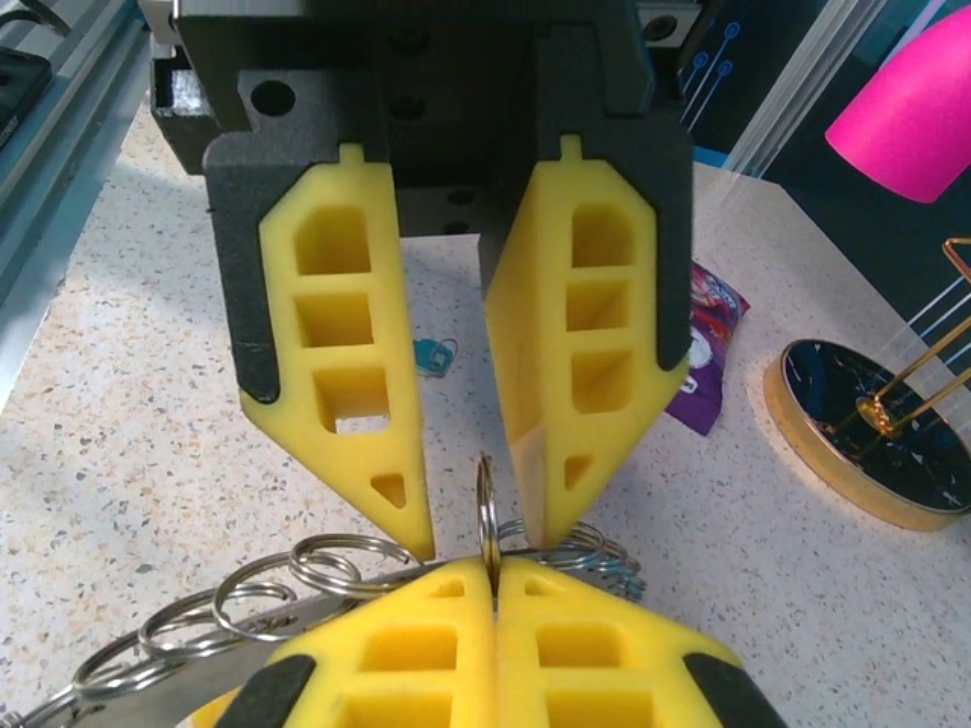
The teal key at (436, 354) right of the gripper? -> no
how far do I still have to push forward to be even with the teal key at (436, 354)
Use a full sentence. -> Measured along the approach axis, the fingertips are short of the teal key at (436, 354) by 23.9 cm.
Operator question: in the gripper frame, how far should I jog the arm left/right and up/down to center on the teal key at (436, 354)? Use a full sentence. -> It's 3.2 cm left and 6.9 cm down in the gripper's frame.
